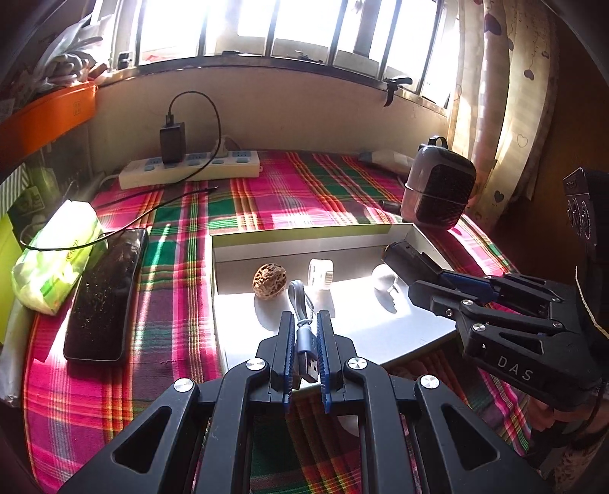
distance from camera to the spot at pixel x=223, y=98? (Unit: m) 0.373 meters from the camera.
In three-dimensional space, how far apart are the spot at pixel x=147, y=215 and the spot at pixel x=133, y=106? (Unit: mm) 284 millimeters
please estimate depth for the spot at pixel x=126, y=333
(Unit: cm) Its depth is about 15.0 centimeters.
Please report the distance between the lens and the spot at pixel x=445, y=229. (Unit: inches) Looks like 13.7 inches.
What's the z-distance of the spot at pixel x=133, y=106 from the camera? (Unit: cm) 30.1 centimeters or so.
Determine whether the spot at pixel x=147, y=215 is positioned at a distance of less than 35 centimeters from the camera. yes
